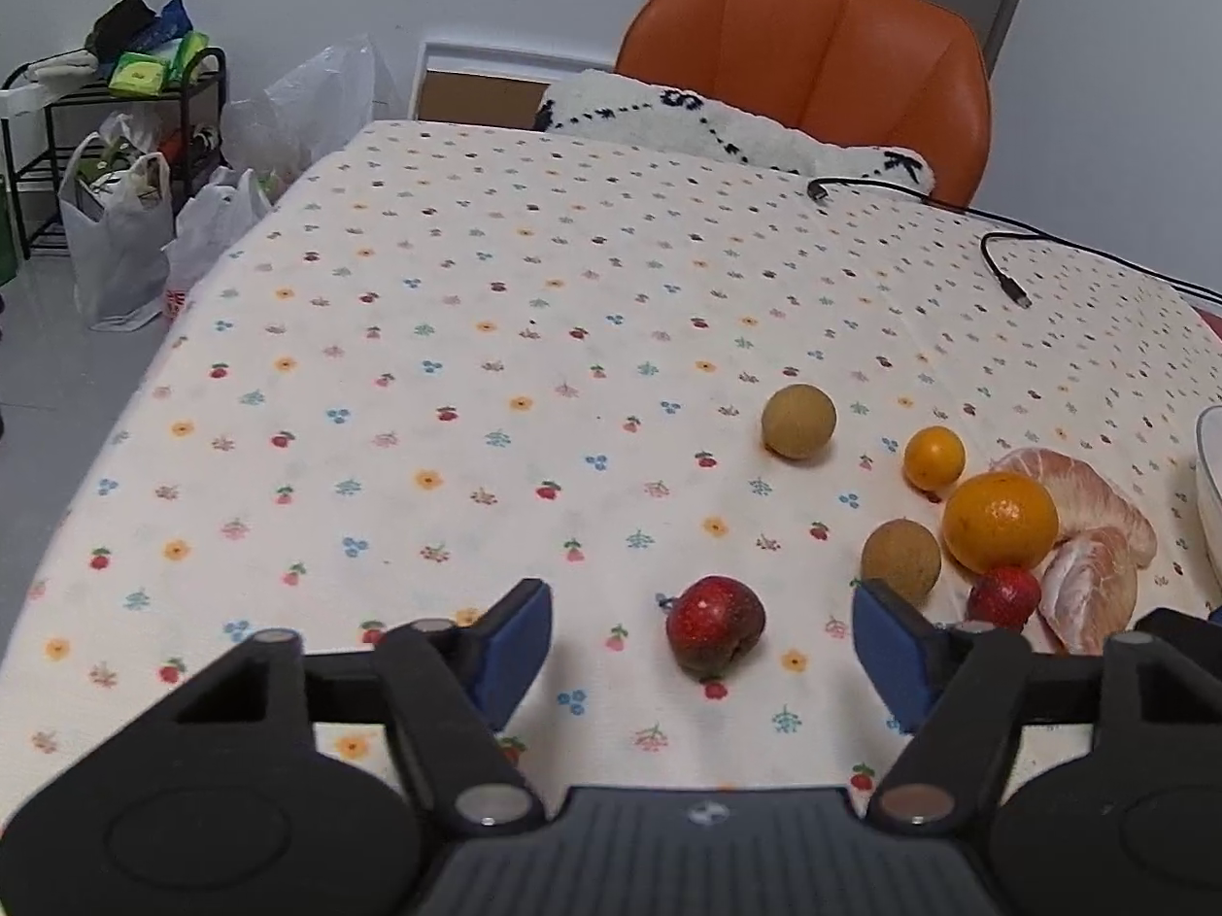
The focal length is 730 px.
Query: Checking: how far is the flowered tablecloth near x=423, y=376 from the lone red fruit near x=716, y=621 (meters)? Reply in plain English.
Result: The vector from the flowered tablecloth to the lone red fruit has a length of 0.14 m.
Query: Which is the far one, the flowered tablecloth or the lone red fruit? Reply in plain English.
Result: Measured from the camera, the farther of the flowered tablecloth and the lone red fruit is the flowered tablecloth.
